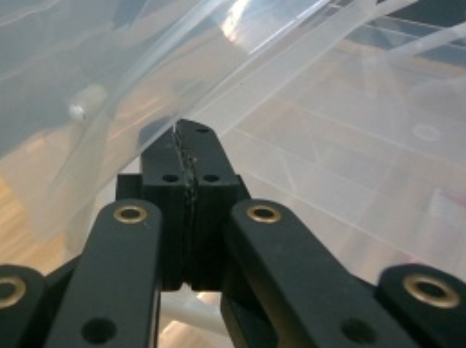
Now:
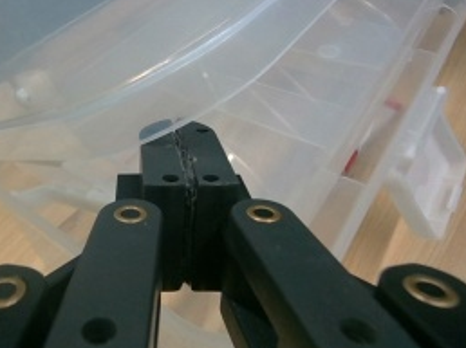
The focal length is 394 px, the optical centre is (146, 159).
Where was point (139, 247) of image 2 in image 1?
on the gripper
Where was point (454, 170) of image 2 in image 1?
out of view
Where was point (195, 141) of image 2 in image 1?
on the gripper
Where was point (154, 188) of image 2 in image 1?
on the gripper
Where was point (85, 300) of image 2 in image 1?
on the gripper
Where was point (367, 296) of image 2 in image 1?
on the gripper
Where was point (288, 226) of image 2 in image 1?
on the gripper
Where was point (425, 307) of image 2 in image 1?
on the gripper
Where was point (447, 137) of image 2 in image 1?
out of view
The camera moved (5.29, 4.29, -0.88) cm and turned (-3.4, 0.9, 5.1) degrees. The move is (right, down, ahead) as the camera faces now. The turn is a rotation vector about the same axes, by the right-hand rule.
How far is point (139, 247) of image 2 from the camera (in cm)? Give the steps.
Match in image 1: it moves with the camera, so can't triangulate
Depth: about 6.7 cm
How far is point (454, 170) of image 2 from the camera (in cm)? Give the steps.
Match in image 1: out of view, so can't triangulate
Depth: about 23.0 cm
